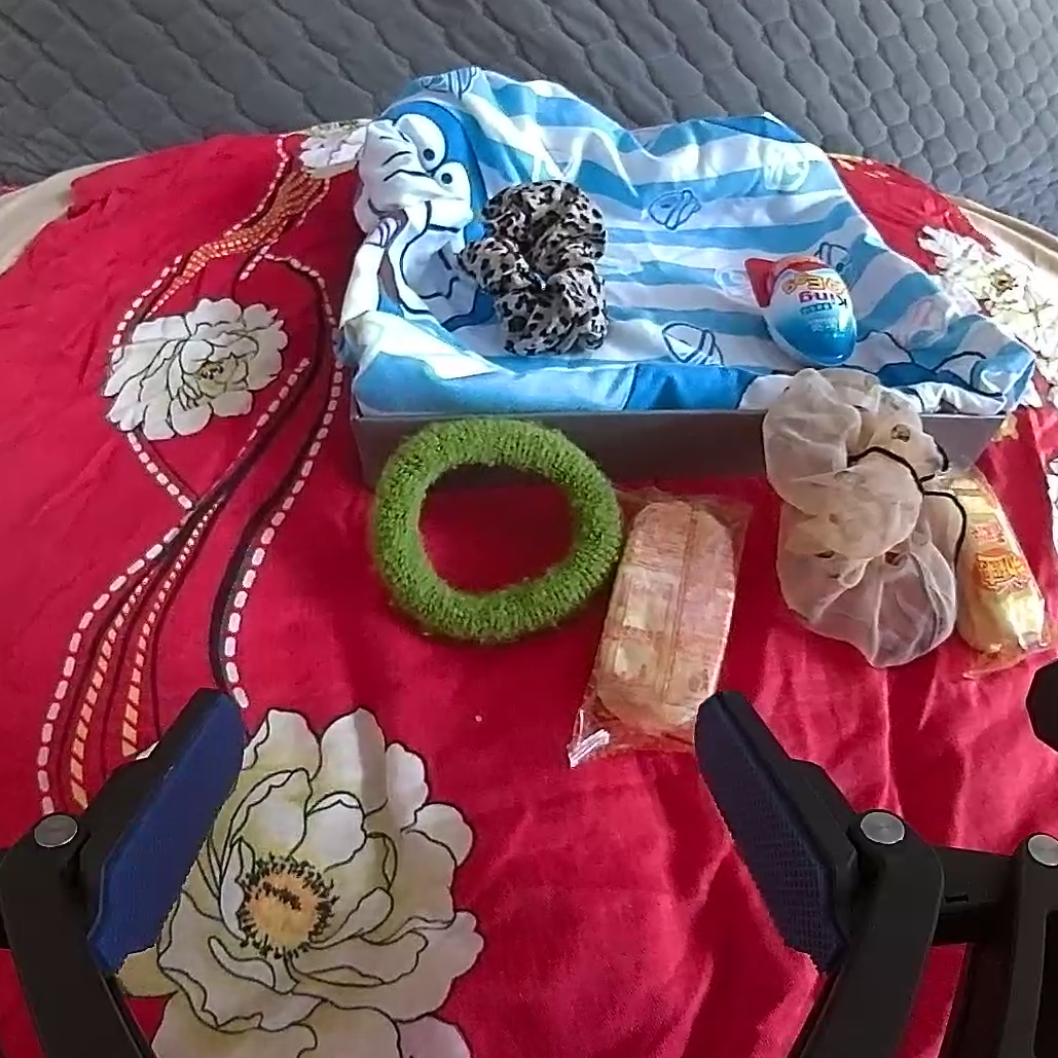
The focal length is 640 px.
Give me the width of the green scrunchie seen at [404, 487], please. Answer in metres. Maybe 0.081 m.
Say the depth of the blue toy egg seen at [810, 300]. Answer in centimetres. 25.4 cm.
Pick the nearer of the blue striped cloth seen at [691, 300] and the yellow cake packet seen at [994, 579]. The yellow cake packet is nearer.
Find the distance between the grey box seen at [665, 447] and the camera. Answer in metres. Roughly 0.230 m from the viewpoint.
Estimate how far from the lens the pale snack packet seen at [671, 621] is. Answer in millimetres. The depth is 185 mm.
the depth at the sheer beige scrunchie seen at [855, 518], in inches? Roughly 7.0 in.
